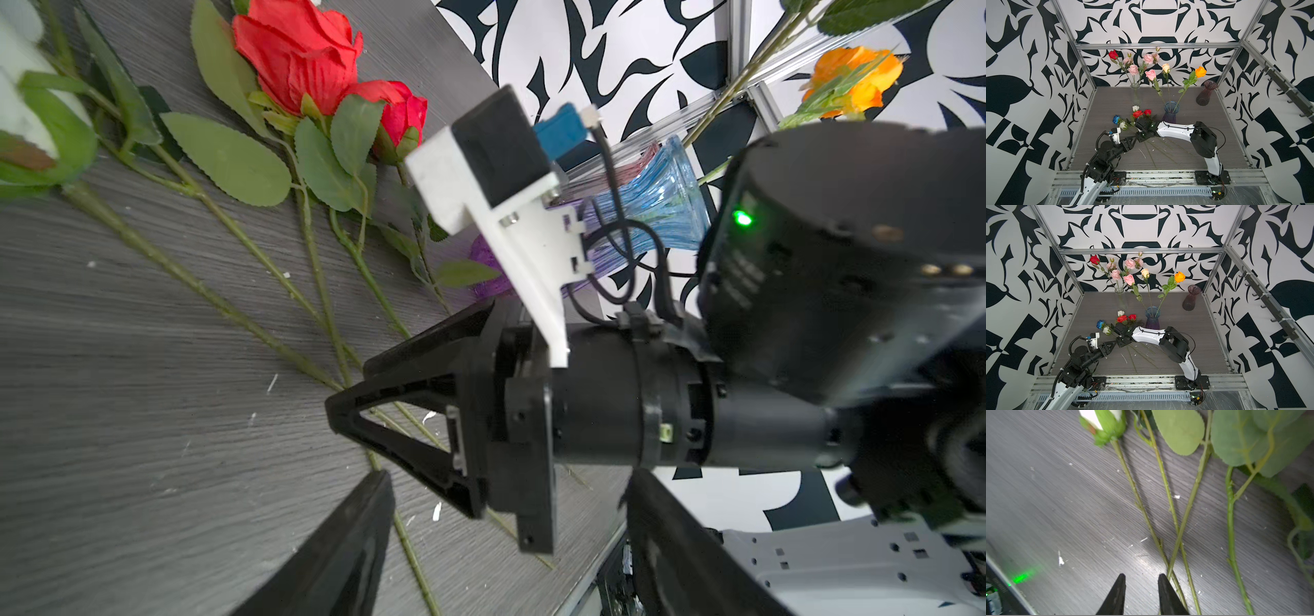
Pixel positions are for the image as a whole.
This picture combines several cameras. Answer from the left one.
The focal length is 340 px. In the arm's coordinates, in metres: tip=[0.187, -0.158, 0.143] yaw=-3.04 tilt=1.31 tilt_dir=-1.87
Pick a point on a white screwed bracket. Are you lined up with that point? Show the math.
White screwed bracket: at (528, 250)
Where the gripper would land, going straight down: (249, 524)
Offset right in the picture ≈ -0.001 m
Offset up in the picture ≈ 0.076 m
Picture right, in the arm's axes = (cos(yaw), sin(yaw)) = (cos(-3.04), sin(-3.04)) = (-0.995, -0.101)
Picture up, in the arm's axes = (-sin(yaw), cos(yaw)) = (0.101, -0.995)
Move = offset right * picture right + offset up * picture up = -0.001 * (-0.995, -0.101) + 0.076 * (0.101, -0.995) = (0.009, -0.076) m
Goal = tip + move = (0.187, -0.158) + (0.009, -0.076) = (0.196, -0.234) m
Distance to move = sqrt(0.009^2 + (-0.076)^2) = 0.077 m
Lined up (within 0.02 m)? 0.077 >= 0.02, so no
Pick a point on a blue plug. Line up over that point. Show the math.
Blue plug: at (561, 131)
Where the gripper would land, going straight down: (249, 524)
Offset right in the picture ≈ -0.021 m (measured parallel to the ground, though from here the point appears right of the landing spot)
Offset up in the picture ≈ 0.100 m
Picture right, in the arm's axes = (cos(yaw), sin(yaw)) = (cos(-3.04), sin(-3.04)) = (-0.995, -0.101)
Picture up, in the arm's axes = (-sin(yaw), cos(yaw)) = (0.101, -0.995)
Move = offset right * picture right + offset up * picture up = -0.021 * (-0.995, -0.101) + 0.100 * (0.101, -0.995) = (0.031, -0.097) m
Goal = tip + move = (0.187, -0.158) + (0.031, -0.097) = (0.218, -0.255) m
Distance to move = sqrt(0.031^2 + (-0.097)^2) = 0.102 m
Lined up already (within 0.02 m)? 0.102 >= 0.02, so no
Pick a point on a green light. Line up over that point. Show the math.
Green light: at (742, 218)
Where the gripper would land, going straight down: (249, 524)
Offset right in the picture ≈ 0.002 m
Offset up in the picture ≈ 0.055 m
Picture right, in the arm's axes = (cos(yaw), sin(yaw)) = (cos(-3.04), sin(-3.04)) = (-0.995, -0.101)
Picture up, in the arm's axes = (-sin(yaw), cos(yaw)) = (0.101, -0.995)
Move = offset right * picture right + offset up * picture up = 0.002 * (-0.995, -0.101) + 0.055 * (0.101, -0.995) = (0.004, -0.055) m
Goal = tip + move = (0.187, -0.158) + (0.004, -0.055) = (0.191, -0.213) m
Distance to move = sqrt(0.004^2 + (-0.055)^2) = 0.055 m
Lined up already (within 0.02 m)? 0.055 >= 0.02, so no
